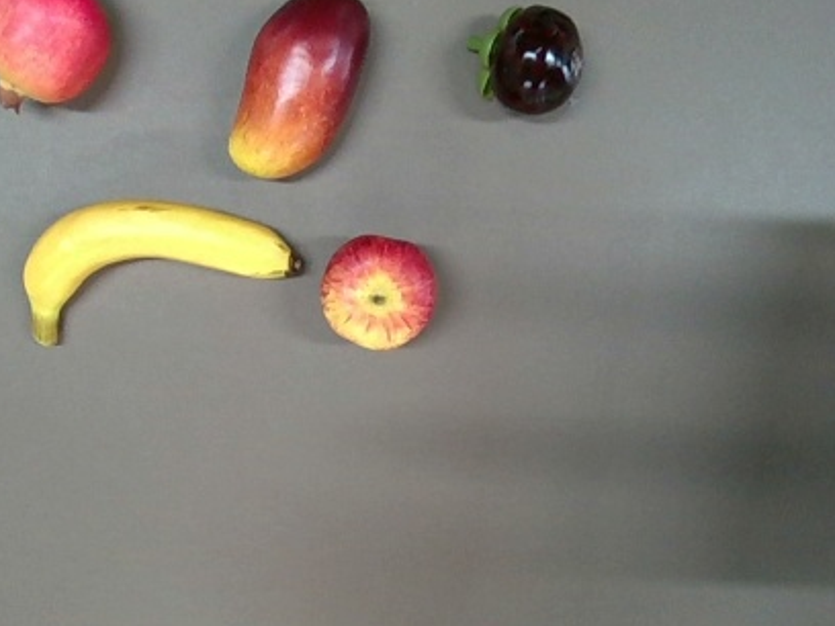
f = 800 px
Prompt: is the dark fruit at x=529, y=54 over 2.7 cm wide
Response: Yes

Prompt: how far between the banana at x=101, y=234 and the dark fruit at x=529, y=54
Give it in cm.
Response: 28.8

